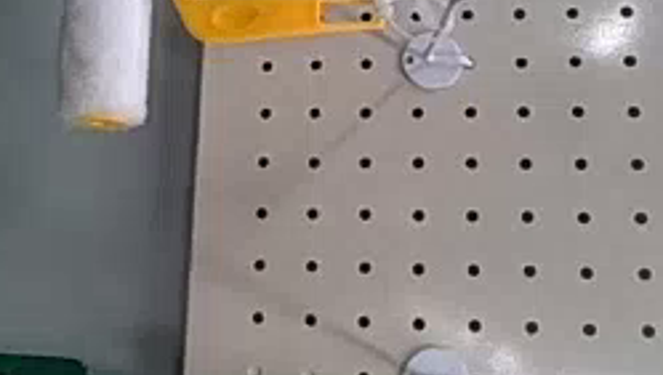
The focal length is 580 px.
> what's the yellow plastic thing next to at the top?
it's next to a round whitish hook base on the board.
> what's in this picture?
a beige pegboard with a yellow plastic item and a round whitish hook base on it, plus a fluffy white paint roller off to the left and a bit of something green in the bottom corner.
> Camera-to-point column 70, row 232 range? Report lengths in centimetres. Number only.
36.0
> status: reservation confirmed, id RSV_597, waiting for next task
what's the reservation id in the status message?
the reservation id is RSV_597.
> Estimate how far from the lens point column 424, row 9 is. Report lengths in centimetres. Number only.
33.5
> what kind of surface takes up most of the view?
a beige board full of holes
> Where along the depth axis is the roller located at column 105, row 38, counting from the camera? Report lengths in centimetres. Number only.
25.8
